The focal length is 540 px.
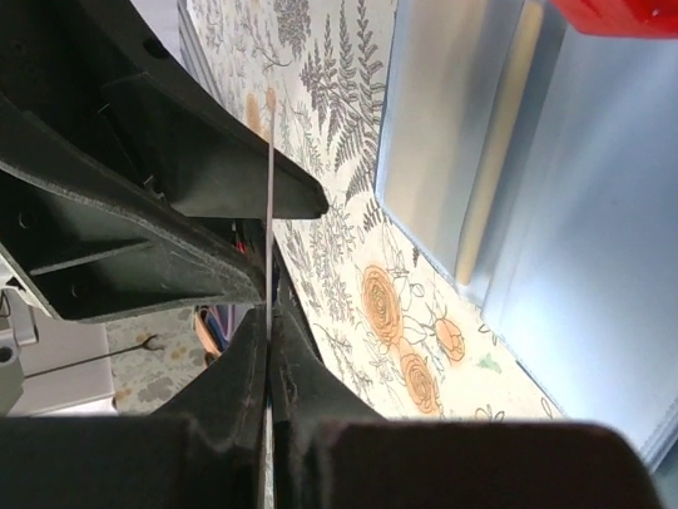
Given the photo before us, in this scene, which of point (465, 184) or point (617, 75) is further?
point (465, 184)

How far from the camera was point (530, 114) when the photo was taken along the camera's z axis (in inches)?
5.85

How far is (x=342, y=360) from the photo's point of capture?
331 mm

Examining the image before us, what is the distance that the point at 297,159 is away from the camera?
0.338 meters

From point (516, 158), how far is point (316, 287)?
21.1 centimetres

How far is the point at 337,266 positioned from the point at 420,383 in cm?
9.0

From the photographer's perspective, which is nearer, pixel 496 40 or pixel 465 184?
pixel 496 40

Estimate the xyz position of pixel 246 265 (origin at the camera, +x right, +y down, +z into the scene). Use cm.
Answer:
(-2.6, 0.3, 14.9)

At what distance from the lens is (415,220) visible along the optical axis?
201 millimetres

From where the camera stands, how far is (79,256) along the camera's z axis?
161 millimetres

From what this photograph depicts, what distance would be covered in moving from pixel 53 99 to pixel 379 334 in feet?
0.594

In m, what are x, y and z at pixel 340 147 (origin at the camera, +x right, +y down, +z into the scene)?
(0.000, -0.054, 0.274)

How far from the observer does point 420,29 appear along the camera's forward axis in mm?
180

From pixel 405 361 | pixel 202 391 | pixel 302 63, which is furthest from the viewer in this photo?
pixel 302 63

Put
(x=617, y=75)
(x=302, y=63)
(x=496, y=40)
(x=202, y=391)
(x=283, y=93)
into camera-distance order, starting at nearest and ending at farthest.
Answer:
(x=202, y=391), (x=617, y=75), (x=496, y=40), (x=302, y=63), (x=283, y=93)

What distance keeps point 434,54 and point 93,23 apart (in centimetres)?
11.2

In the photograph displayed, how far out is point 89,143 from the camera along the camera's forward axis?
180 millimetres

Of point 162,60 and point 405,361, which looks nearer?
point 162,60

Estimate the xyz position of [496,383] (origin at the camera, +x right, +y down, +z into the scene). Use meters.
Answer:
(0.053, 0.044, 0.192)

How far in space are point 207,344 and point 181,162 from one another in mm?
593

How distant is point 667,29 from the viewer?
8.2 cm

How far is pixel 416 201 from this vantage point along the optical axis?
197mm

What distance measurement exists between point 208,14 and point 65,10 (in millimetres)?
349
